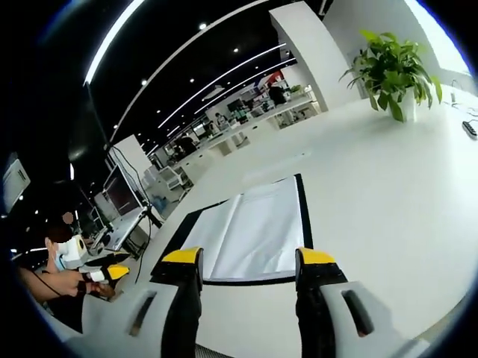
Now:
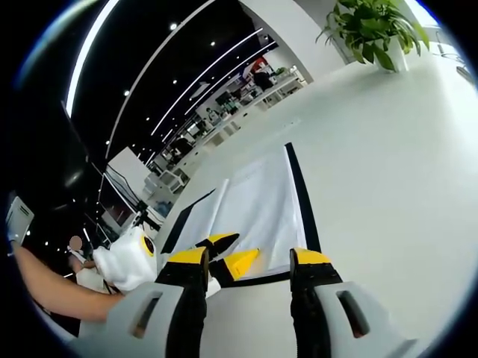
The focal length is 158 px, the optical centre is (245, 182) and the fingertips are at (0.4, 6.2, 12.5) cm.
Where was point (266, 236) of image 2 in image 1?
[273, 248]
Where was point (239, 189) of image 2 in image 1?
[249, 208]
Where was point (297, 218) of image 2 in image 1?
[300, 238]
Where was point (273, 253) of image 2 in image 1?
[280, 261]
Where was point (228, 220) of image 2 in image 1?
[240, 233]
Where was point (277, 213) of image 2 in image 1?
[283, 232]
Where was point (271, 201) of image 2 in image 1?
[279, 223]
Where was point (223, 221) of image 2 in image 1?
[235, 234]
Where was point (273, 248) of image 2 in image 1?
[279, 257]
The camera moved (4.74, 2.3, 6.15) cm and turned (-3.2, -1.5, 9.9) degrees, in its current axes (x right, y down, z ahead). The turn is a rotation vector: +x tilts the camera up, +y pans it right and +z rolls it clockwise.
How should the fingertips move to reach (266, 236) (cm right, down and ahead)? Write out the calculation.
Match in image 1: (273, 248)
Lens distortion: too large to triangulate
Estimated depth: about 19.7 cm
Right of the camera: about 2.7 cm
Down from the camera: about 7.1 cm
From the fingertips = (right, down, depth) - fingertips = (2.7, 7.1, 19.7) - (0.4, 6.2, 12.5) = (2.3, 0.9, 7.2) cm
Between the fingers? no
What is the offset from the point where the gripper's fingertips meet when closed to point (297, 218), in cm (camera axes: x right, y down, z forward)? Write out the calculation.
Match in image 1: (300, 238)
Lens distortion: too large to triangulate
Estimated depth: about 18.6 cm
Right of the camera: about 6.5 cm
Down from the camera: about 4.5 cm
From the fingertips = (right, down, depth) - fingertips = (6.5, 4.5, 18.6) - (0.4, 6.2, 12.5) = (6.1, -1.7, 6.1) cm
Between the fingers? no
